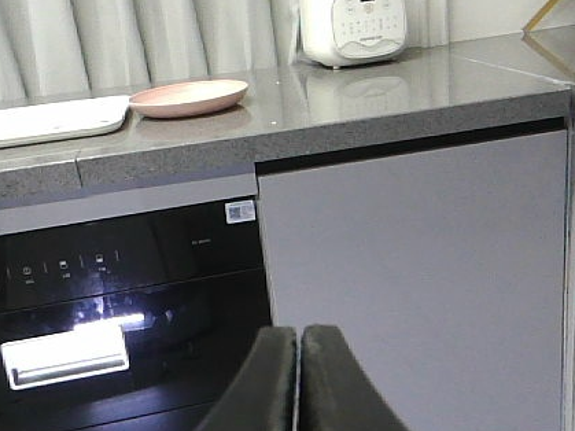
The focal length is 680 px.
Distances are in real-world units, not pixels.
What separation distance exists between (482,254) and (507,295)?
0.294 ft

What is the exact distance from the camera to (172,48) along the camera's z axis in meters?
1.504

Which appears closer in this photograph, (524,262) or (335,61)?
(524,262)

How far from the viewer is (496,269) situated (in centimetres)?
106.0

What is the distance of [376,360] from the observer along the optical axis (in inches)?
42.29

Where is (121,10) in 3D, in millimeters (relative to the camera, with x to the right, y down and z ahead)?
(-347, -430, 1435)

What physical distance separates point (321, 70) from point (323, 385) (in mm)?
1314

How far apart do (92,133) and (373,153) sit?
1.359 feet

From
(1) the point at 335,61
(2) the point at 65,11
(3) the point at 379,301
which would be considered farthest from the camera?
(2) the point at 65,11

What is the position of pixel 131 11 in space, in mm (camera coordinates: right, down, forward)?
(-329, -430, 1443)

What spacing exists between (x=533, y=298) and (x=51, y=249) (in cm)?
73.5

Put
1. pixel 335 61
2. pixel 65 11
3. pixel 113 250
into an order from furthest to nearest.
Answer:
pixel 65 11, pixel 335 61, pixel 113 250

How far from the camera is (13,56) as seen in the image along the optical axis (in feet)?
4.768

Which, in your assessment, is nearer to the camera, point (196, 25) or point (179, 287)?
point (179, 287)

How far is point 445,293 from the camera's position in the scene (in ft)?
3.463

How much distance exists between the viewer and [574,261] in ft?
3.466

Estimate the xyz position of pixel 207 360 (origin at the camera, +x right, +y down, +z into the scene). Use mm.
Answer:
(-120, 219, 1034)

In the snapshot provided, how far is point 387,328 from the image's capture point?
104.9 centimetres

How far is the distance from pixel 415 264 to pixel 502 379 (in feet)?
0.919

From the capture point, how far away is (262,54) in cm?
148.4

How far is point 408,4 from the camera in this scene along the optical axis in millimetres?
1436

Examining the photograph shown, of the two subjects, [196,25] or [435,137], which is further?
[196,25]

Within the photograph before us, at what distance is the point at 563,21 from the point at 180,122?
1023mm
